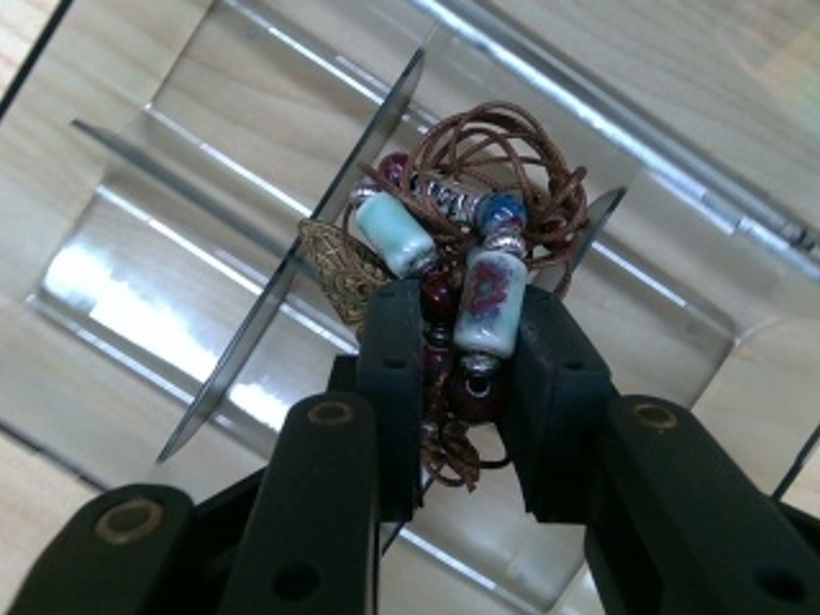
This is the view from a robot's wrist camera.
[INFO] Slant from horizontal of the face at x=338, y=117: 0 deg
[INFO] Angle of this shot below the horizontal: 86 deg
